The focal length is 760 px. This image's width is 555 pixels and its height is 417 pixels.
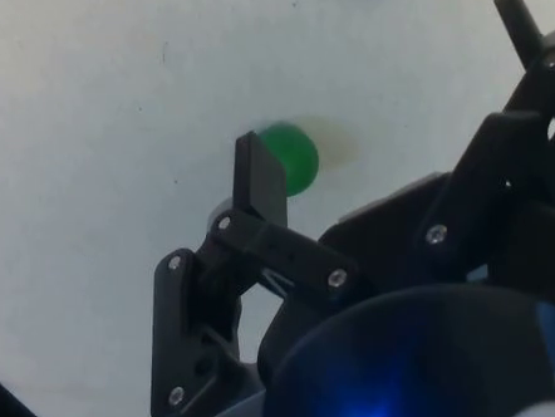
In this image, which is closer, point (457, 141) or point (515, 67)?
point (515, 67)

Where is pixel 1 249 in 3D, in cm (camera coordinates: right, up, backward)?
(-20.1, -3.0, -56.6)

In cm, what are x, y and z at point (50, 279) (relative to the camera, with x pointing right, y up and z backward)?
(-17.2, -5.4, -58.6)

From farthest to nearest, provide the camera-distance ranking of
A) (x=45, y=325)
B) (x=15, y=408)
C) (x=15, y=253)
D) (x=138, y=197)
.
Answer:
(x=15, y=408) → (x=45, y=325) → (x=15, y=253) → (x=138, y=197)

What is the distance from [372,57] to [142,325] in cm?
30.8

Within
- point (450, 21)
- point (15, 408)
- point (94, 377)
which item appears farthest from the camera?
point (15, 408)

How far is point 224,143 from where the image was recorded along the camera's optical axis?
1.585 ft

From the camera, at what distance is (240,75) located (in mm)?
448

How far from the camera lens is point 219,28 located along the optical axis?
0.43 meters

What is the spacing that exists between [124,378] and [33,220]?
0.639 feet

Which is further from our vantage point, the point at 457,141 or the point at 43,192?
the point at 43,192

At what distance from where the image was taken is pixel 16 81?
46.0 cm

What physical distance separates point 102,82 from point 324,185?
0.15 metres

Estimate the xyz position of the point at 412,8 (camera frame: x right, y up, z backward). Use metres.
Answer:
(0.073, 0.109, -0.411)

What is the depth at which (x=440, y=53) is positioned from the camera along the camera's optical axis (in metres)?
0.43

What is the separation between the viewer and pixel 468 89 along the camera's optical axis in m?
0.45

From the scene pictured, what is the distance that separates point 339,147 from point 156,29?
5.29 inches

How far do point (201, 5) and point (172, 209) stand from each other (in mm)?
159

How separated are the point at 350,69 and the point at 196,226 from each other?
0.17 meters

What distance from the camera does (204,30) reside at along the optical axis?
0.43 metres

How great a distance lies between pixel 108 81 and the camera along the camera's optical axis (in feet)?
1.50

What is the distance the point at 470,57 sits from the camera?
0.43 metres
